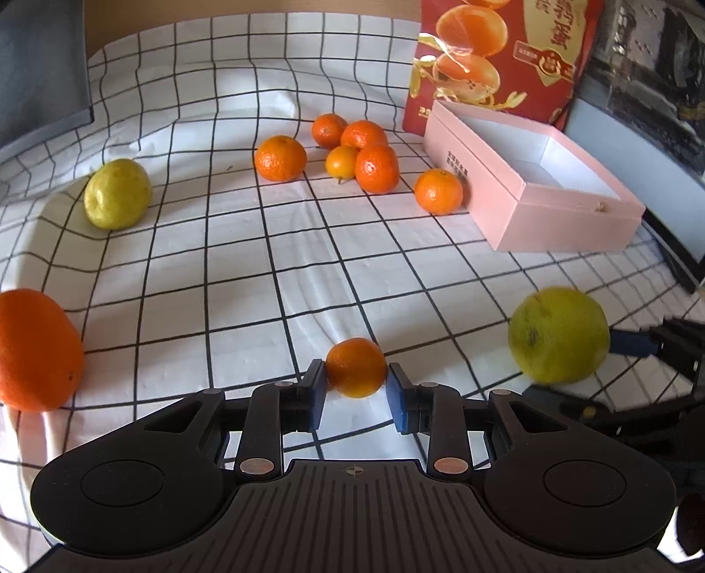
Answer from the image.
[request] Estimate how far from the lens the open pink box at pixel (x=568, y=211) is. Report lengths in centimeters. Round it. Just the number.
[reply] 23
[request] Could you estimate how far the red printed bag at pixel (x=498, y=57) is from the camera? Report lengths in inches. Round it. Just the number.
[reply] 12
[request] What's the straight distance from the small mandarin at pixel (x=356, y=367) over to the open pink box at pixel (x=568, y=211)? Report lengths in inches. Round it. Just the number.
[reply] 9
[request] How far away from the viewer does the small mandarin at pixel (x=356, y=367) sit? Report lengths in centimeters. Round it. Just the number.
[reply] 14
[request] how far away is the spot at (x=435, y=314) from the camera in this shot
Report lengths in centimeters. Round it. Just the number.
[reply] 21
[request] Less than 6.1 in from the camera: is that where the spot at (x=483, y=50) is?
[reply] no
